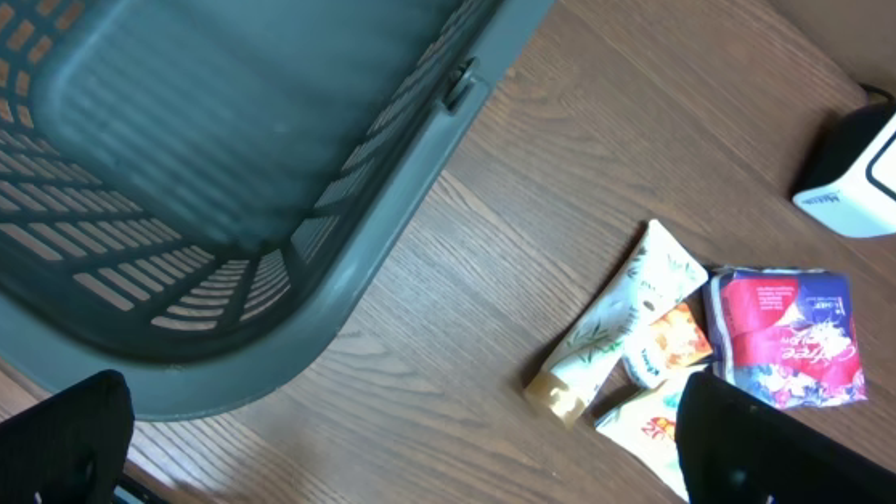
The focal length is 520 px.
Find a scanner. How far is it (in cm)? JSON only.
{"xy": [863, 175], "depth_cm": 48.6}
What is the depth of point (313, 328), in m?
0.178
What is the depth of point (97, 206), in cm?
32.4
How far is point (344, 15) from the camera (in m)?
0.449
